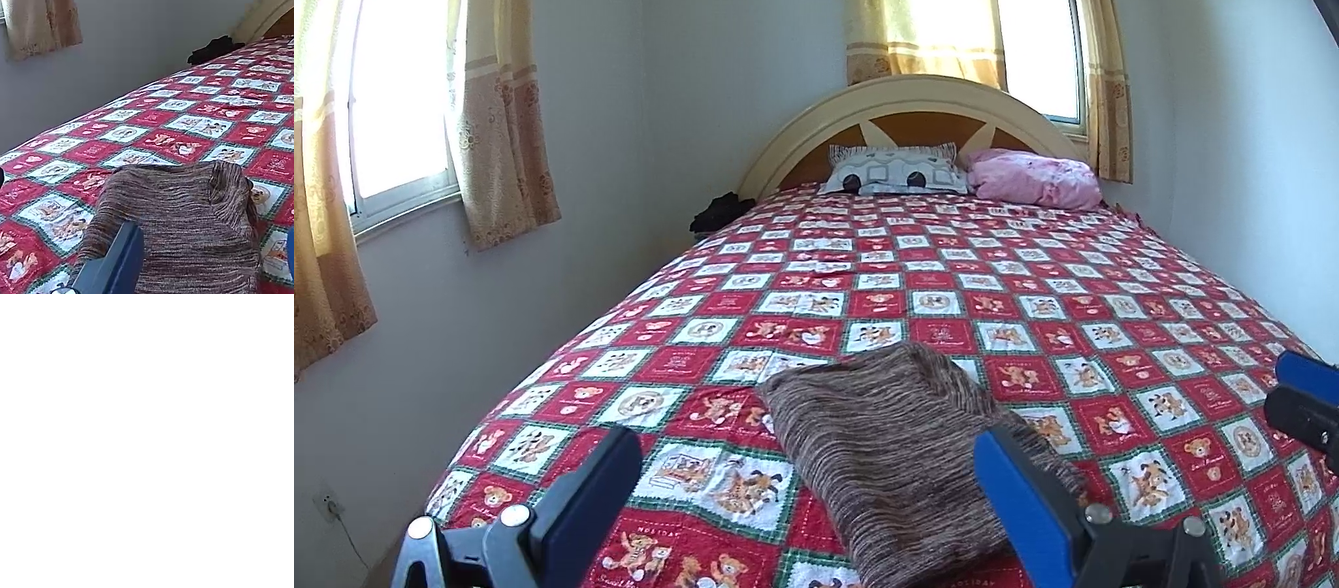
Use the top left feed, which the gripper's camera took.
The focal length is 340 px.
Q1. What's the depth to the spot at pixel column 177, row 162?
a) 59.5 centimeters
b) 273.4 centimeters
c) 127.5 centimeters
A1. a) 59.5 centimeters

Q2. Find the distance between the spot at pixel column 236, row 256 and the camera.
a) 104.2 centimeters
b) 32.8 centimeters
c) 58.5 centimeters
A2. b) 32.8 centimeters

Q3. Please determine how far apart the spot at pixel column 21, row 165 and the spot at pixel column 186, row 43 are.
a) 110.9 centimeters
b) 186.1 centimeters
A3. b) 186.1 centimeters

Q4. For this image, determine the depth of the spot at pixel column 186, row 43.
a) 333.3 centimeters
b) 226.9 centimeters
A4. b) 226.9 centimeters

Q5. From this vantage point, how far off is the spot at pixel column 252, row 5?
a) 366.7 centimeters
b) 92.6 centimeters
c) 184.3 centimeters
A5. c) 184.3 centimeters

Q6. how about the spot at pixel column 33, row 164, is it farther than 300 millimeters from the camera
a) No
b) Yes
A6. b) Yes

